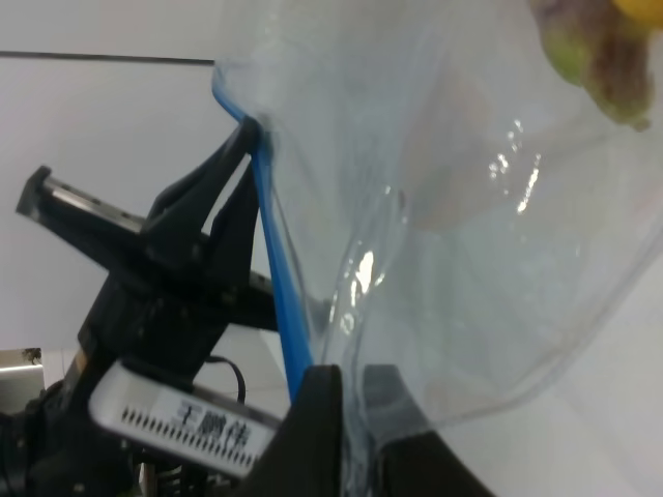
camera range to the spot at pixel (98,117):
679 mm
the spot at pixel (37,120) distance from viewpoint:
668 mm
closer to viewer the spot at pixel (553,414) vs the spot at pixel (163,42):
the spot at pixel (553,414)
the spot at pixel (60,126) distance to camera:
676 mm
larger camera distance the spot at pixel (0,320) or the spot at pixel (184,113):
the spot at pixel (0,320)
